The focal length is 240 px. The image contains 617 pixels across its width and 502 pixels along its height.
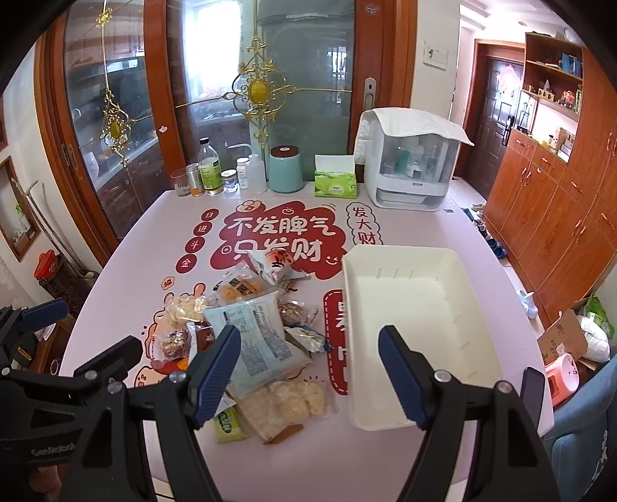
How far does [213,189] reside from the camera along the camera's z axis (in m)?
0.73

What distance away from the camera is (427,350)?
14.45 inches

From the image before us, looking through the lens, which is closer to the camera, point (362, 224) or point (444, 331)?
point (444, 331)

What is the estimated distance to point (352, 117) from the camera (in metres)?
0.65

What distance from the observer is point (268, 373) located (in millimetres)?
320

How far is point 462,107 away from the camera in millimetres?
2060

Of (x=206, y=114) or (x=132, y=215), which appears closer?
(x=206, y=114)

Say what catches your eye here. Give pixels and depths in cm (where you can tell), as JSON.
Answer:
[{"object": "cabinets", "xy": [555, 216]}, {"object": "white bin", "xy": [420, 320], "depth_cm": 41.0}]

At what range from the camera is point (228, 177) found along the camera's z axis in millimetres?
715

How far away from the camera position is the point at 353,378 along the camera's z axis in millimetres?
276

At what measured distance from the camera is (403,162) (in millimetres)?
572

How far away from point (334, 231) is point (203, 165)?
18.88 inches

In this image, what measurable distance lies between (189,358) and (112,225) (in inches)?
46.51

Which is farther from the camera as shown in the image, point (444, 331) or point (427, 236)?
point (427, 236)

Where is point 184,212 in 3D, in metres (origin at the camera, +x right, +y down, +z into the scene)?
(-0.402, -0.170, 0.668)

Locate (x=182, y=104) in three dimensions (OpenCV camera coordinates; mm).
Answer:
(-433, -551, 578)

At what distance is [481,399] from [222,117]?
34.22 inches

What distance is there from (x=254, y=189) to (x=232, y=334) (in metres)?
0.70
